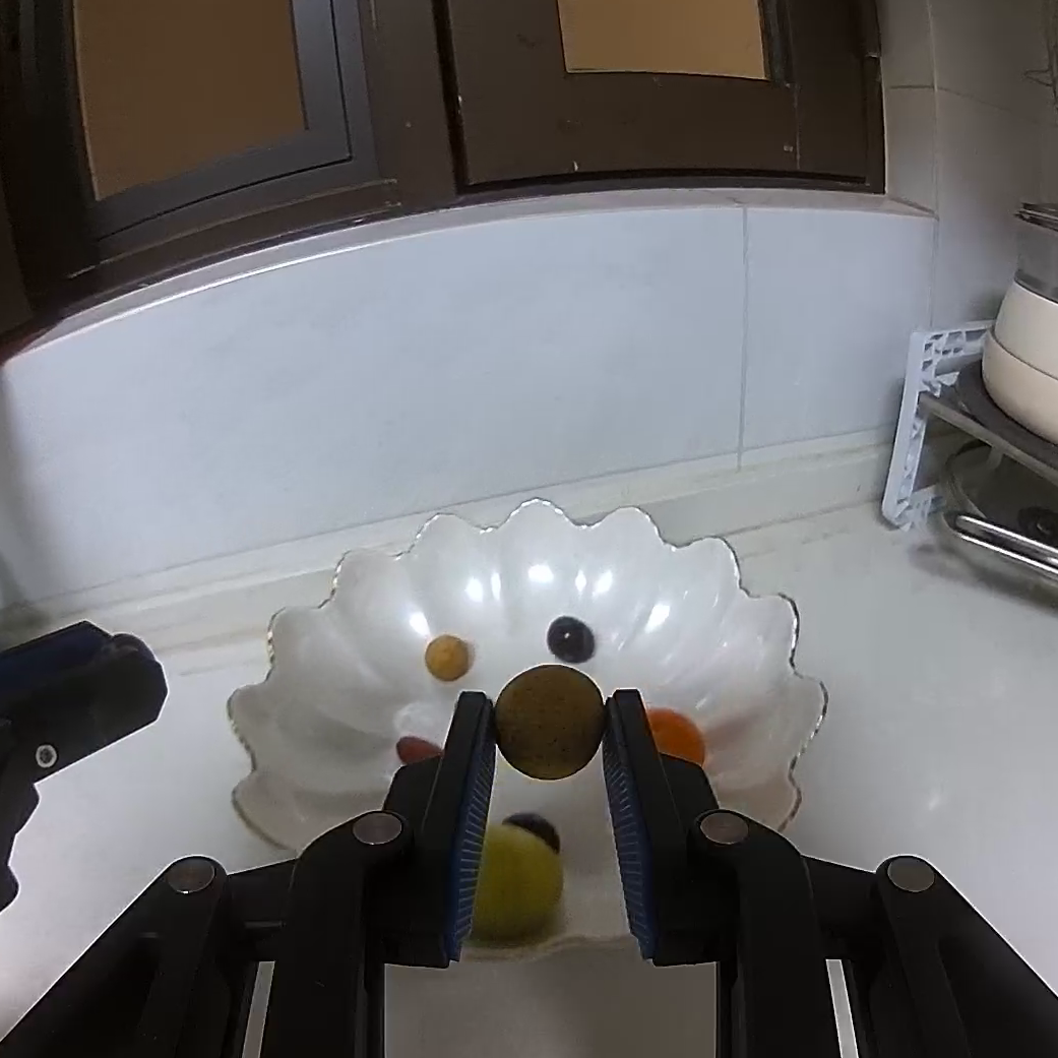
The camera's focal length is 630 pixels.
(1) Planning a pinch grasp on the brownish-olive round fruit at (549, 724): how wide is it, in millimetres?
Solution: 20 mm
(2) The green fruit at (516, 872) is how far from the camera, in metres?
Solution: 0.211 m
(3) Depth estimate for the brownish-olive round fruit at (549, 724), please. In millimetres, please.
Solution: 112 mm
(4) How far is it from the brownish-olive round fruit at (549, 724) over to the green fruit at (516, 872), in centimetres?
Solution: 13.5 cm
